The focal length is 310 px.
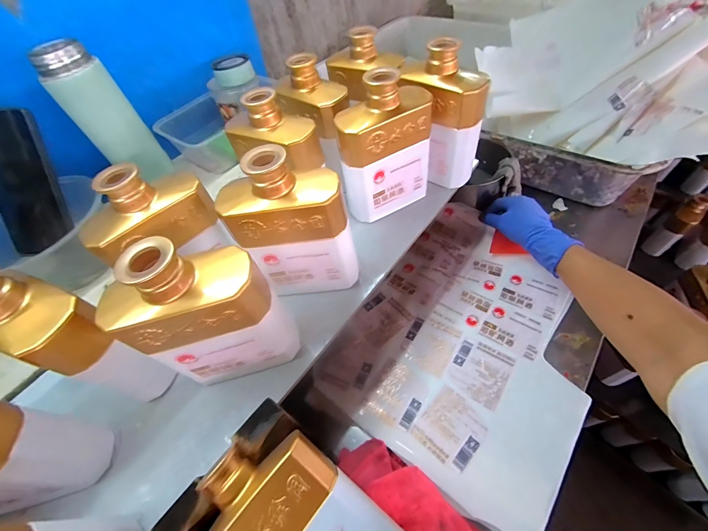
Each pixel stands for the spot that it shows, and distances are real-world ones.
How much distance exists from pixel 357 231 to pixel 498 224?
228mm

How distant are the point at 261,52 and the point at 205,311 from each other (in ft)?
1.936

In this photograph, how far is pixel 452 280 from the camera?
19.26 inches

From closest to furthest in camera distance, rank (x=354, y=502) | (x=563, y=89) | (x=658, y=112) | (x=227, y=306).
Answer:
(x=227, y=306), (x=354, y=502), (x=658, y=112), (x=563, y=89)

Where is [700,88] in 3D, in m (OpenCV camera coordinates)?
(0.485, -0.248, 0.434)

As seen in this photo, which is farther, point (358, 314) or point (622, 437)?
point (622, 437)

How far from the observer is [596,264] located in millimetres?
361

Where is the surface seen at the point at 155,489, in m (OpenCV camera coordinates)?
(-0.194, 0.218, 0.302)

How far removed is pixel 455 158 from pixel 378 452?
0.366m

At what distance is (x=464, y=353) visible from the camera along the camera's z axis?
1.370 ft

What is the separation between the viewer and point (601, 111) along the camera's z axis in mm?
505

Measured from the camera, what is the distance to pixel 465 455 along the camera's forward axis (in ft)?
1.141

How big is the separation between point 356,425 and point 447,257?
0.960ft

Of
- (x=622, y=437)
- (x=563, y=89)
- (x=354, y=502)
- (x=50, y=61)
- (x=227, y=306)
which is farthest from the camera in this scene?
(x=622, y=437)

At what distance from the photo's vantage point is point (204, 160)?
536mm

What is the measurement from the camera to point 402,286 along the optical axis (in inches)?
19.57

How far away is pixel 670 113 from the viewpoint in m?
0.438

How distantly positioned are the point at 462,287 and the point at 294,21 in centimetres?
63.0

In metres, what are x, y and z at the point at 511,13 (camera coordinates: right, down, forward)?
(0.468, -0.753, 0.925)

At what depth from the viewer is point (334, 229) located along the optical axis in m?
0.286

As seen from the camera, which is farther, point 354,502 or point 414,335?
point 414,335

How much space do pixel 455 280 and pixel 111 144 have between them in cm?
49.7

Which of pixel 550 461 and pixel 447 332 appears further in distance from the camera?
pixel 447 332
